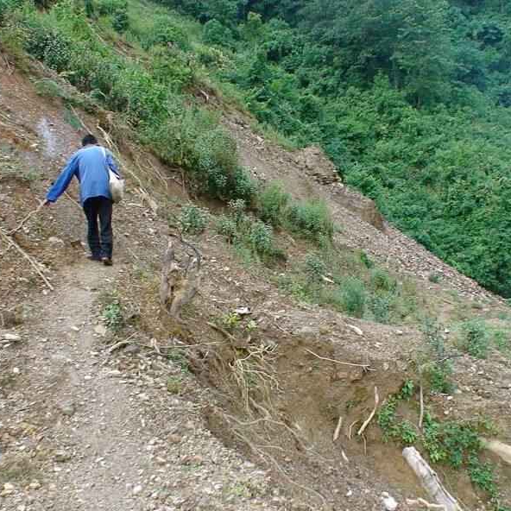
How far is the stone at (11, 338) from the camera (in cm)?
329.1
